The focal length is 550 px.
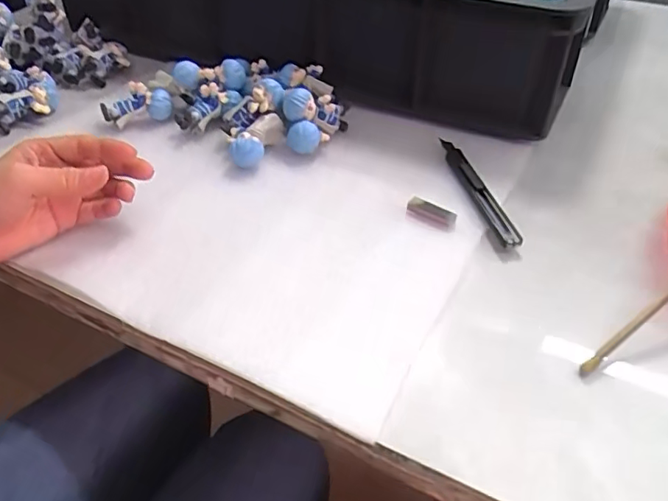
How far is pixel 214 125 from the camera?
1.655ft

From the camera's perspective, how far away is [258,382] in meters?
0.30

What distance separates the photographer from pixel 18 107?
0.53 metres

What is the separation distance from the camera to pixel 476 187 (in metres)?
0.43

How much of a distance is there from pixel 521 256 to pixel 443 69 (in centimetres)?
22.9

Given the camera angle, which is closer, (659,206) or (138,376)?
(659,206)

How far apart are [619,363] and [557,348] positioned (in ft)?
0.11

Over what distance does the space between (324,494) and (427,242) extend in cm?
26.3

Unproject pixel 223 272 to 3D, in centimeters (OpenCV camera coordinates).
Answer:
(-7.9, 1.5, 39.5)

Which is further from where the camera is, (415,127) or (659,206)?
(415,127)

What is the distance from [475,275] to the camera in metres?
0.37

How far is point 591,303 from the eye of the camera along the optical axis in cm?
35.4

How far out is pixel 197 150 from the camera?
1.602 feet

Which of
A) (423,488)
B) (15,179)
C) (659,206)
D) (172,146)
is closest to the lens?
(423,488)

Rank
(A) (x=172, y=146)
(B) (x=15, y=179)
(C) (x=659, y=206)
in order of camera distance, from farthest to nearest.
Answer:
1. (A) (x=172, y=146)
2. (C) (x=659, y=206)
3. (B) (x=15, y=179)

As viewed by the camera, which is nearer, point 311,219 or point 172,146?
point 311,219

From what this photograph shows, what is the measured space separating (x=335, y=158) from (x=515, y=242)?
17.5 cm

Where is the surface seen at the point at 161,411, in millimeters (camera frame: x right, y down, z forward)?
(-163, 152, 523)

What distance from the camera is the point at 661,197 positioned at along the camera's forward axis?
434 mm

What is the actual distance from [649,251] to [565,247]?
5.5cm

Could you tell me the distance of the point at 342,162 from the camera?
478 millimetres

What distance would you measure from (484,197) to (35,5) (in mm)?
502

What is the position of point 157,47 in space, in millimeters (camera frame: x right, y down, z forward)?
(-202, -233, 637)
